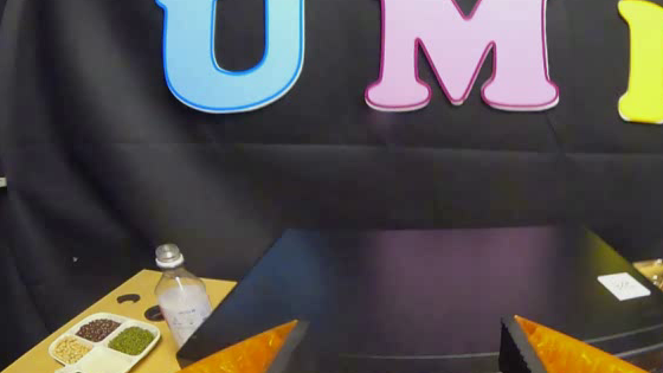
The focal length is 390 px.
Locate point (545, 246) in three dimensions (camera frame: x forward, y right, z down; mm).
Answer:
(287, 177, 61)

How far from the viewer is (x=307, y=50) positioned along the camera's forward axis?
64.0 centimetres

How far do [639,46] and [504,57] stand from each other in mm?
322

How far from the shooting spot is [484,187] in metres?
0.652

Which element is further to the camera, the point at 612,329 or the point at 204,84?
the point at 204,84

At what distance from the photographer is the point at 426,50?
2.012ft

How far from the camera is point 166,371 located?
40.1cm

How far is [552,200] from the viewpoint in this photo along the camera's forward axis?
0.639 meters

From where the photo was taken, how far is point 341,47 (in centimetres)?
63.2

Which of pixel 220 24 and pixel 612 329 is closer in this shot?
pixel 612 329

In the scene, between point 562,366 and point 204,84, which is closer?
point 562,366

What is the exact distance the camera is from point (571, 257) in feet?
0.851

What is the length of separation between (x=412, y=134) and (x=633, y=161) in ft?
1.515

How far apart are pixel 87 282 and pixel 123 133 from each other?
0.382 m

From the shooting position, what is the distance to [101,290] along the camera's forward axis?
724mm

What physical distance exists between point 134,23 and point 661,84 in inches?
43.44

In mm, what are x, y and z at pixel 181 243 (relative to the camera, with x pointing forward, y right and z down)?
(734, -304, 130)

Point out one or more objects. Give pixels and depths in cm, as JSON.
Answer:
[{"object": "snack tray", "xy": [104, 345], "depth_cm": 42.4}, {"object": "black oven", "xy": [419, 295], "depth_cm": 24.1}, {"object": "bottle", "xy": [181, 297], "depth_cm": 35.1}]
